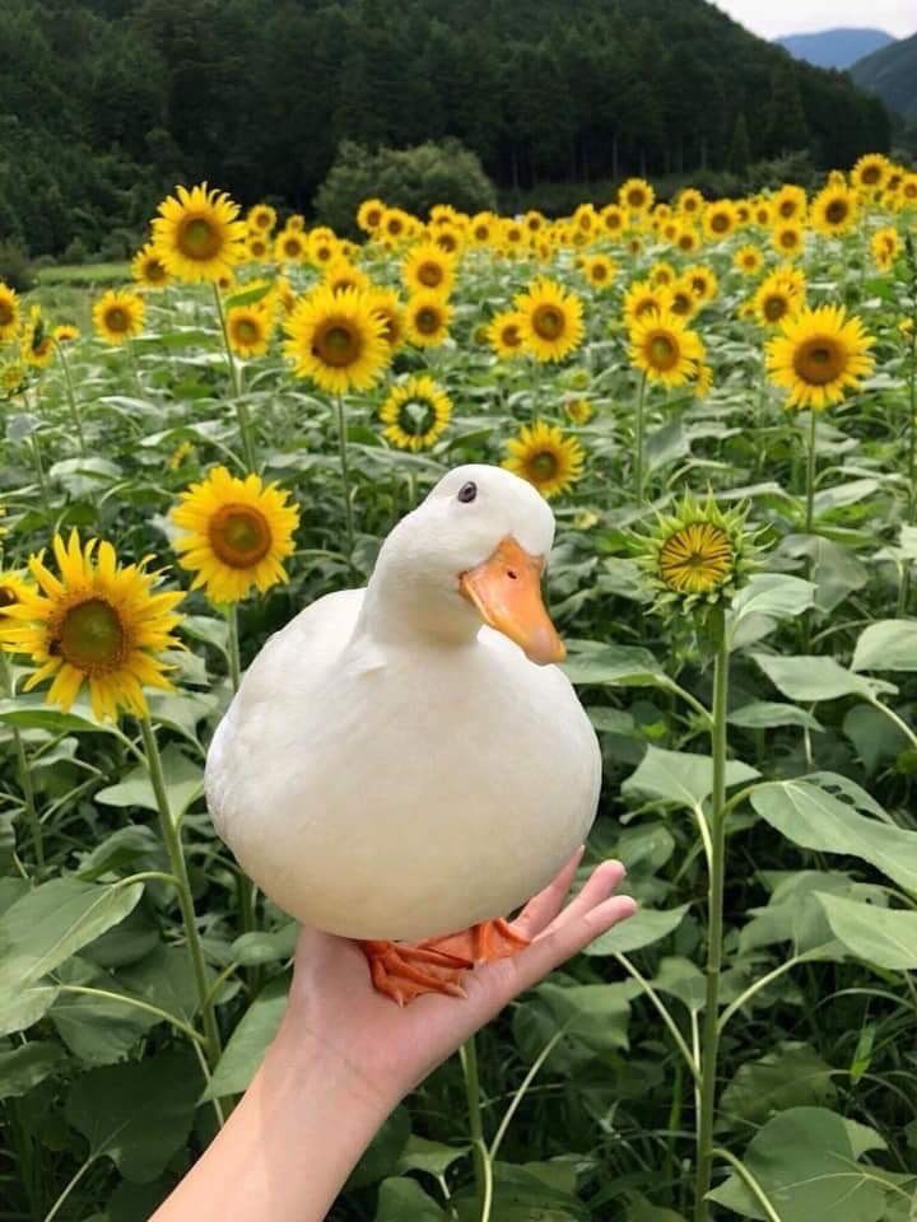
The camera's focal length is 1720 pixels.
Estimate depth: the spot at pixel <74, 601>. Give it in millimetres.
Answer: 858 mm
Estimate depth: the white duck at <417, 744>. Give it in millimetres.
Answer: 727 mm
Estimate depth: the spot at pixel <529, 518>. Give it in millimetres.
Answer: 678 mm
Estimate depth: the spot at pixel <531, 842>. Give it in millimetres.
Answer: 746 mm
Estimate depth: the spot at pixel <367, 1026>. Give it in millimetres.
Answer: 840 mm
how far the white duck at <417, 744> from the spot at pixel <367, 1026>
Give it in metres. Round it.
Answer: 0.19 m
